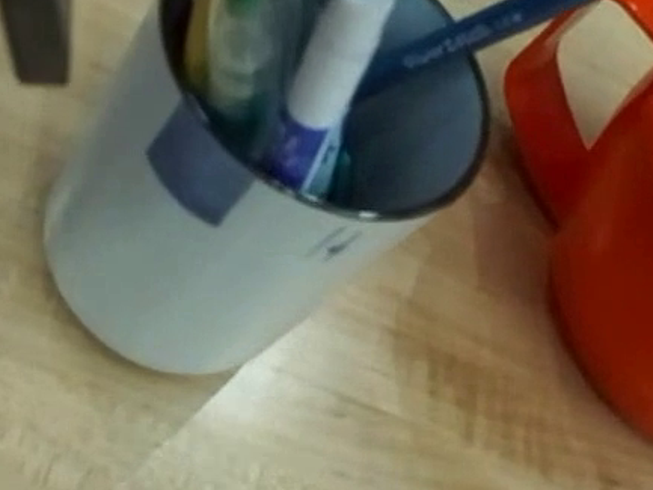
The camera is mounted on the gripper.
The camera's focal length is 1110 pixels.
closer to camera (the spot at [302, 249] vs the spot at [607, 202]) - The spot at [302, 249]
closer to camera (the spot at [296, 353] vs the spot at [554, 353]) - The spot at [296, 353]
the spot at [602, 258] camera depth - 0.339 meters
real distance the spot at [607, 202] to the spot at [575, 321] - 0.040 meters
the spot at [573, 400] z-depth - 0.358 meters
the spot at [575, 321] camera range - 0.357 meters
